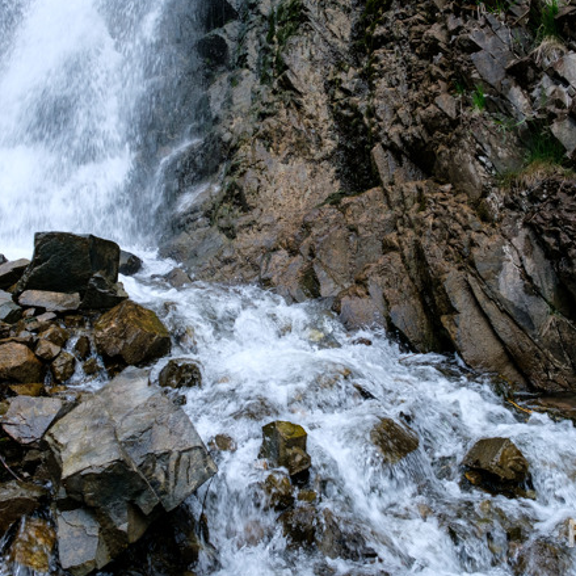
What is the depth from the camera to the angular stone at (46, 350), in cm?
498.8
